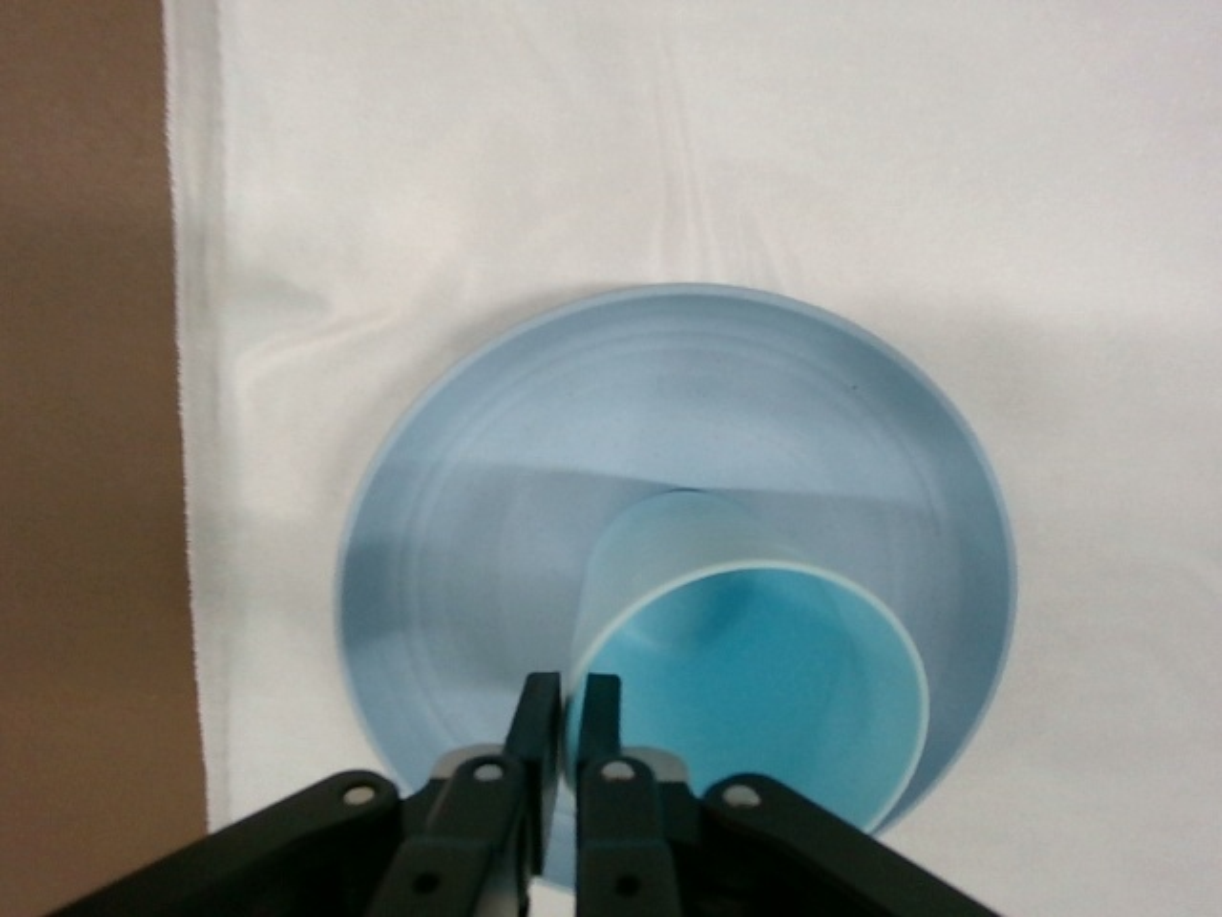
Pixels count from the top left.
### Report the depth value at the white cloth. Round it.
21cm.

